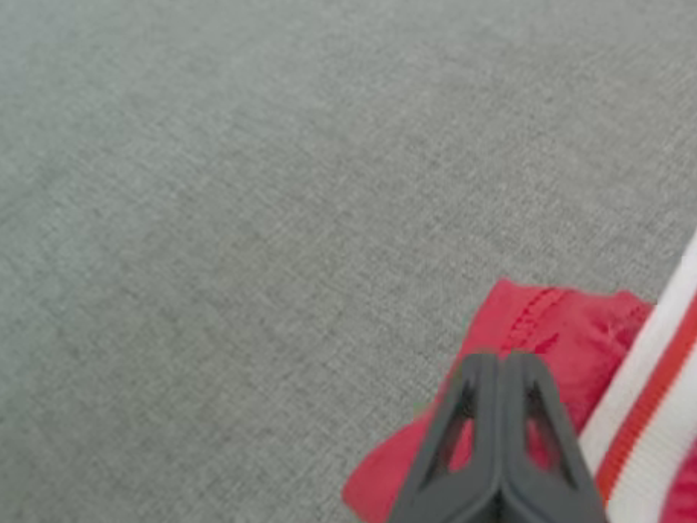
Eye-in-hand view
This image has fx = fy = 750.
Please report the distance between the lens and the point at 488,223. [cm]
17.2 centimeters from the camera.
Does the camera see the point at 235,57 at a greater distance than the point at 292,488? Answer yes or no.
yes
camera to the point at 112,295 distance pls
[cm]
Depth: 18.2 centimeters.
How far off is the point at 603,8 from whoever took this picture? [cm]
22.2 centimeters or so.
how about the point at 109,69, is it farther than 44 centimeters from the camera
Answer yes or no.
no
